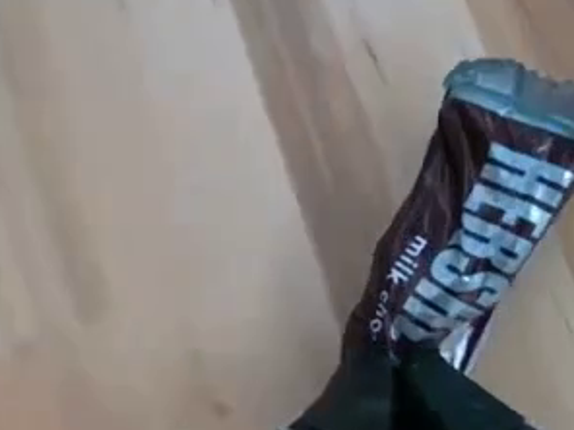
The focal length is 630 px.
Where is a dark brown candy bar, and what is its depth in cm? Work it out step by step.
Location: (516, 146)
Edges: (433, 346), (544, 77)
Size in pixels = sqrt((544 - 433)^2 + (346 - 77)^2) = 291 px
Real size: about 4.4 cm
Distance = focal length * real size / size in pixels = 630 * 4.4 / 291 = 9.5 cm
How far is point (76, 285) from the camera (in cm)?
13.9
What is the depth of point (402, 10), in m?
0.122
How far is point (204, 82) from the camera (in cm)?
13.3
